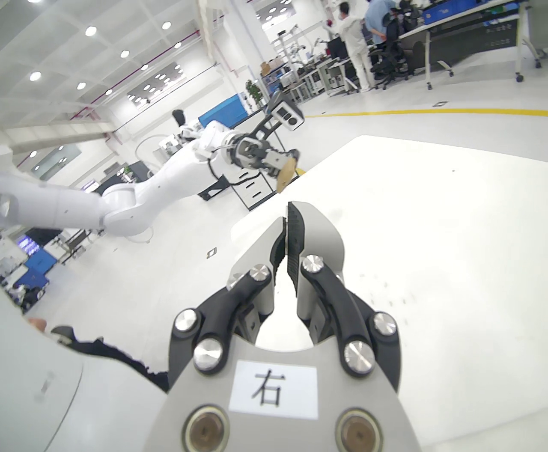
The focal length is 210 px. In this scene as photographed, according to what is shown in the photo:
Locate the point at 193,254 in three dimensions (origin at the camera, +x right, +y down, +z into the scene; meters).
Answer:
(-1.090, 0.499, 2.568)

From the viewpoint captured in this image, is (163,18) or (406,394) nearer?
(406,394)

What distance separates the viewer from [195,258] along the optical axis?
2.459 metres

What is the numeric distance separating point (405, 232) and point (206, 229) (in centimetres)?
290.1

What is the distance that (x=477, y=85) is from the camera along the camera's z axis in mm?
2002

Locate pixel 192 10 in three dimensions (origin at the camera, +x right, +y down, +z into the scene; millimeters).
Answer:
(-2177, -5082, 4619)

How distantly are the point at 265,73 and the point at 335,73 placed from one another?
1754 mm

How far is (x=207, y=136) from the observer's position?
1.476 feet

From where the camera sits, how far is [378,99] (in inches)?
130.90

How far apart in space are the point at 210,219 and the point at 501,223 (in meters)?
3.185

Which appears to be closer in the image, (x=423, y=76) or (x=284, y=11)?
(x=423, y=76)

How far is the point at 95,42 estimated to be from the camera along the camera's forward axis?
3570mm

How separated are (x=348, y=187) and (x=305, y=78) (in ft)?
20.417

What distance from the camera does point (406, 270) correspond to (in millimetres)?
296

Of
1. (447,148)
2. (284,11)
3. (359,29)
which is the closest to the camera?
(447,148)

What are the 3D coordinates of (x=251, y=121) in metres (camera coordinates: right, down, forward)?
(-0.280, -0.966, 2.077)

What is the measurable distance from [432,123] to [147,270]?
3.986m

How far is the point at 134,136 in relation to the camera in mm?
5862

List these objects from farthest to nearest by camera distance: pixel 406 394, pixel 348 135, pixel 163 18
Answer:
pixel 163 18, pixel 348 135, pixel 406 394

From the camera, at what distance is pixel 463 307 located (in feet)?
0.741

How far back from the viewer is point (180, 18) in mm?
4594

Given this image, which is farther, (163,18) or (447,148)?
(163,18)

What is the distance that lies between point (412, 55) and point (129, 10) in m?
5.249
